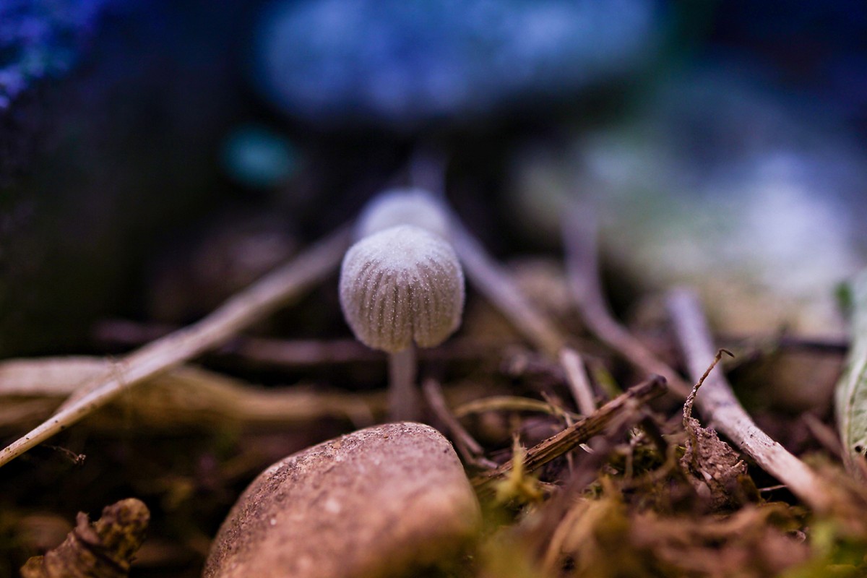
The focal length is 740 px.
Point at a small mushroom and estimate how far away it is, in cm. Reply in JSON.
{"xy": [402, 299], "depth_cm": 5.9}
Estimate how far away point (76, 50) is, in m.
0.078
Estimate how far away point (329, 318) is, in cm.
9.0
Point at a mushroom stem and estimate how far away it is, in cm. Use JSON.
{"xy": [402, 386], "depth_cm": 6.9}
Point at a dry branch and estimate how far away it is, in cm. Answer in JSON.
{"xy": [732, 411], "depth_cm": 5.8}
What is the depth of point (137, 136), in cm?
9.2
